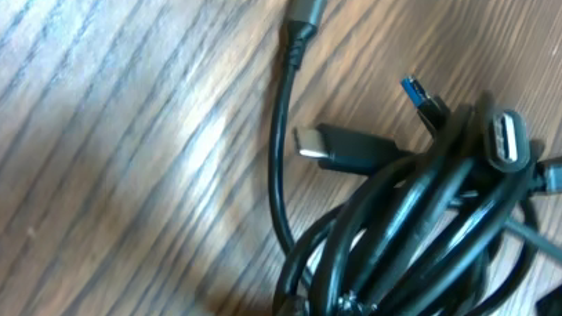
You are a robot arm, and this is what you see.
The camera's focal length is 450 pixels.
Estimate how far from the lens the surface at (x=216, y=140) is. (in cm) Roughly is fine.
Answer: 15cm from the camera.
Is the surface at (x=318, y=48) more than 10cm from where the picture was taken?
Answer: Yes
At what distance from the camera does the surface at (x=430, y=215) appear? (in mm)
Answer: Depth: 101mm.
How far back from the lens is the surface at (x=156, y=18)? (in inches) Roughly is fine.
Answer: Its depth is about 6in.
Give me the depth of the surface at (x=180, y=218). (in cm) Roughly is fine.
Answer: Roughly 15cm from the viewpoint.
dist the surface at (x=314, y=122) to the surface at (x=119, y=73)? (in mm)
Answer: I get 67mm.
